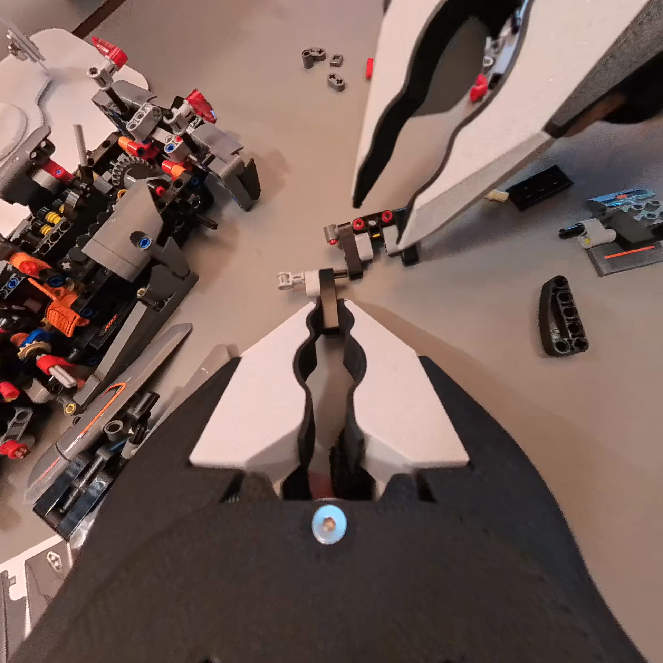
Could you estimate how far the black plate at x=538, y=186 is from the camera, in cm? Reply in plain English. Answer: The black plate at x=538, y=186 has a depth from the camera of 15.9 cm.
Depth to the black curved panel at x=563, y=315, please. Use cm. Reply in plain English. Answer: The camera is separated from the black curved panel at x=563, y=315 by 13.5 cm.
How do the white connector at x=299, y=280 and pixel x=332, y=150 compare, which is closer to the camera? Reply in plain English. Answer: Between the white connector at x=299, y=280 and pixel x=332, y=150, the lens is nearest to the white connector at x=299, y=280.
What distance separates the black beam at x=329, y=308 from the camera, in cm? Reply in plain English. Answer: Measured from the camera, the black beam at x=329, y=308 is 14.4 cm away.
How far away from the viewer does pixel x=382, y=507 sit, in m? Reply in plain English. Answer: Pixel x=382, y=507 lies at roughly 0.052 m from the camera.
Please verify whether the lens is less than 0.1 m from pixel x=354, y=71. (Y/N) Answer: N
